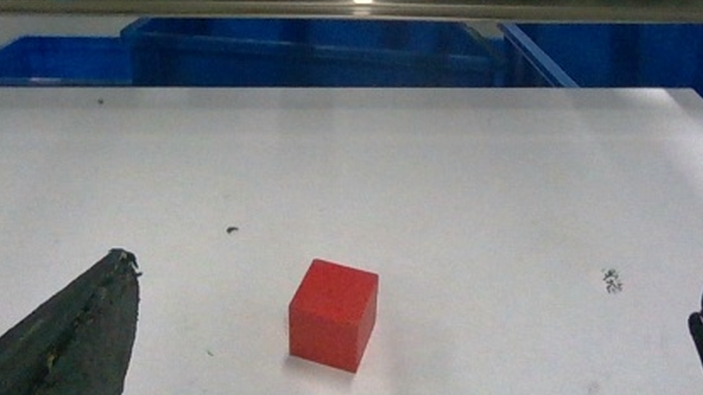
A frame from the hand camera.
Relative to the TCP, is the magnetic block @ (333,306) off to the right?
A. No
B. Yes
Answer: A.
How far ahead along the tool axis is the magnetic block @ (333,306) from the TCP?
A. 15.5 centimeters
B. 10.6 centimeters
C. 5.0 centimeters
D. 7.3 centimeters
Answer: A.
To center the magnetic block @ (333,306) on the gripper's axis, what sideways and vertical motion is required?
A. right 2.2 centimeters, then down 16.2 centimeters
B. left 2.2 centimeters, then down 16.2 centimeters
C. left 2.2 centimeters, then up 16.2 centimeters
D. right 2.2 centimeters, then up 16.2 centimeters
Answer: B.
